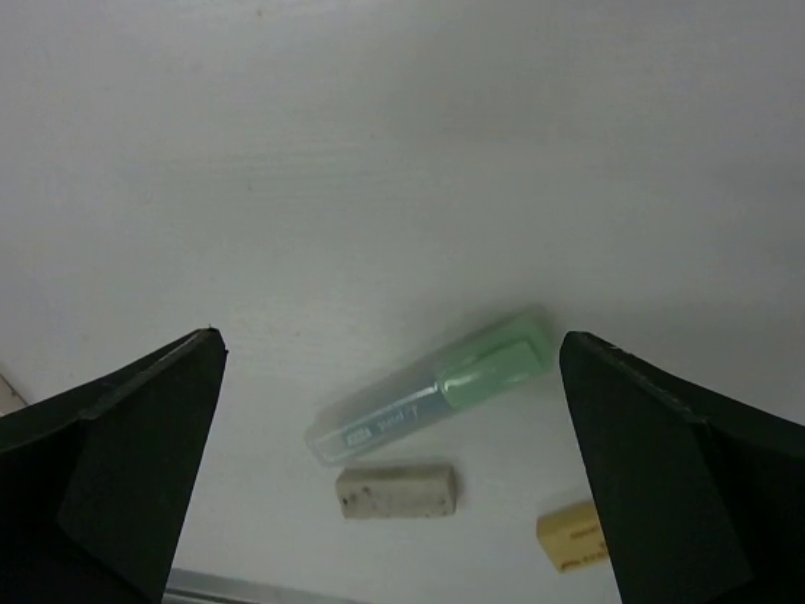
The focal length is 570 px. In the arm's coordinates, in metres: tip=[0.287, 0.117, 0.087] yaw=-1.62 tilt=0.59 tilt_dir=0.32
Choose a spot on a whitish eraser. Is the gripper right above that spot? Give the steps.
Whitish eraser: pixel (395, 491)
Where the gripper would land: (441, 251)
Gap right in the picture: about -0.018 m
Gap up in the picture: about -0.111 m
Picture right, in the arm's axes = (cos(yaw), sin(yaw)) = (cos(-1.62), sin(-1.62)) = (-0.049, -0.999)
Picture up, in the arm's axes = (-sin(yaw), cos(yaw)) = (0.999, -0.049)
Move = gap right * picture right + gap up * picture up = -0.018 * (-0.049, -0.999) + (-0.111) * (0.999, -0.049) = (-0.110, 0.023) m
Target = tip + move = (0.287, 0.117) + (-0.110, 0.023) = (0.177, 0.140) m
Length of the move = sqrt((-0.110)^2 + 0.023^2) = 0.112 m
Lined up (within 0.02 m)? 0.112 >= 0.02, so no
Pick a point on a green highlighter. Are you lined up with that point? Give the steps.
Green highlighter: pixel (483, 366)
Where the gripper would land: (441, 251)
Gap right in the picture: about 0.018 m
Gap up in the picture: about -0.044 m
Picture right, in the arm's axes = (cos(yaw), sin(yaw)) = (cos(-1.62), sin(-1.62)) = (-0.049, -0.999)
Picture up, in the arm's axes = (-sin(yaw), cos(yaw)) = (0.999, -0.049)
Move = gap right * picture right + gap up * picture up = 0.018 * (-0.049, -0.999) + (-0.044) * (0.999, -0.049) = (-0.045, -0.016) m
Target = tip + move = (0.287, 0.117) + (-0.045, -0.016) = (0.242, 0.101) m
Length of the move = sqrt((-0.045)^2 + (-0.016)^2) = 0.048 m
Lined up (within 0.02 m)? 0.048 >= 0.02, so no
